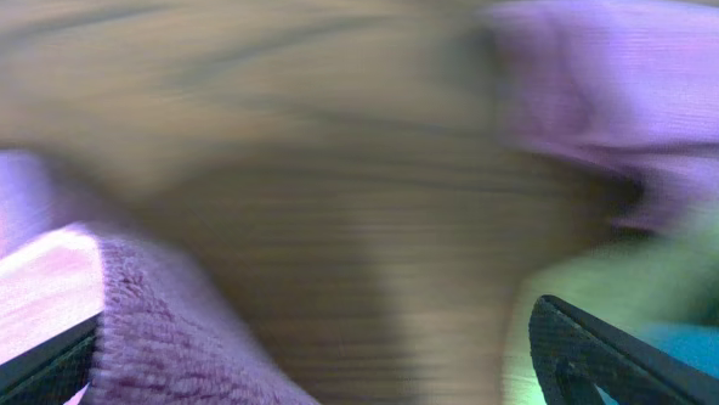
**Question:** Which half of the photo, left or right, would you crop off to keep the part of the lime-green cloth near column 649, row 281?
**Answer:** Left.

**Question:** To protect a centred gripper from the purple cloth near column 613, row 56, on which side should a bumper pad go, right or left?
**Answer:** Right.

